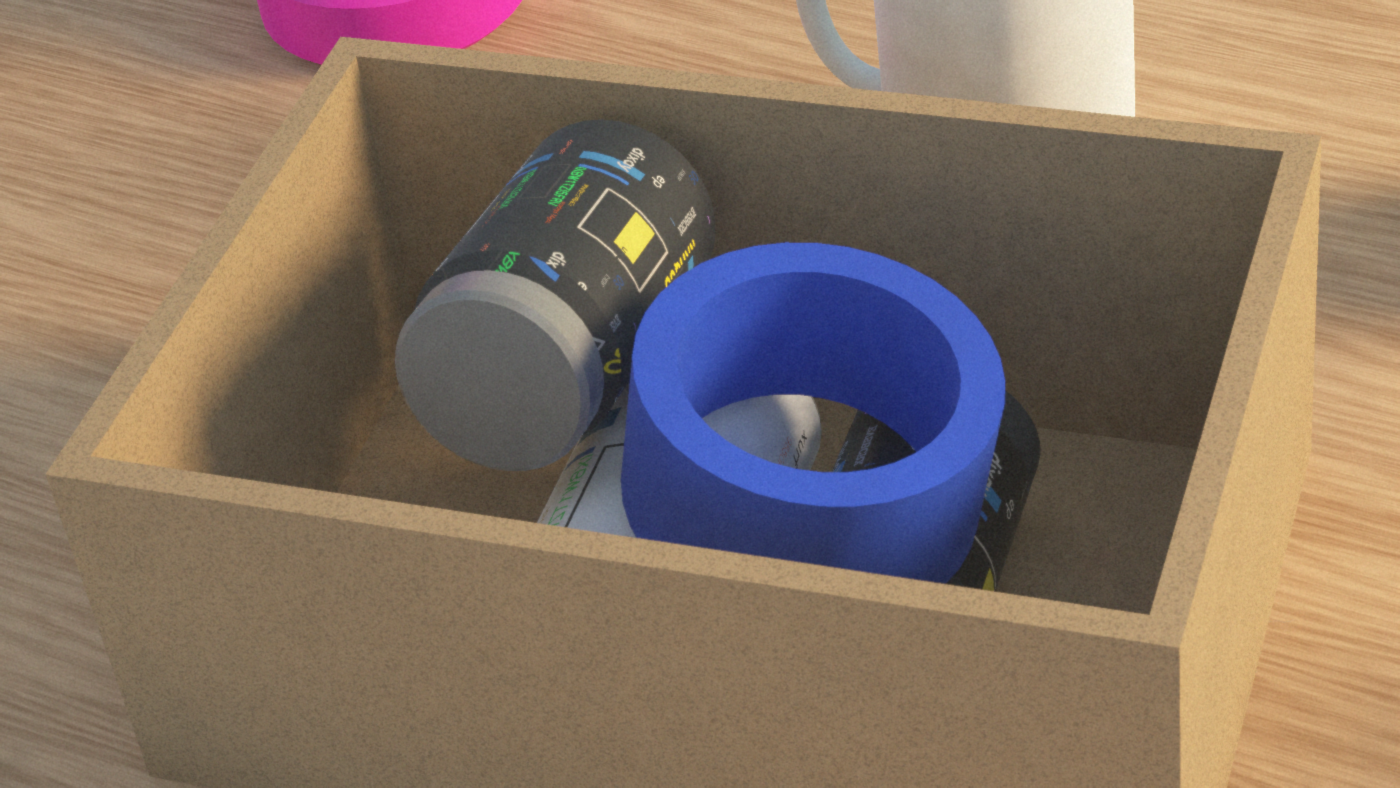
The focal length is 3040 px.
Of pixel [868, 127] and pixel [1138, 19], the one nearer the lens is pixel [868, 127].
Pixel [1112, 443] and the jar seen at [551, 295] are 20.5 cm apart.
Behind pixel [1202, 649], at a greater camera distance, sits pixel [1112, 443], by 18.6 cm.
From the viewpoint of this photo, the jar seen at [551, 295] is 82.2 cm away.
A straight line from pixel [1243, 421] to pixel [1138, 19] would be 36.7 cm long.
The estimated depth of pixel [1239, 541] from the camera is 78.9 cm.
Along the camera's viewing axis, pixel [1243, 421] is 76.6 cm out.
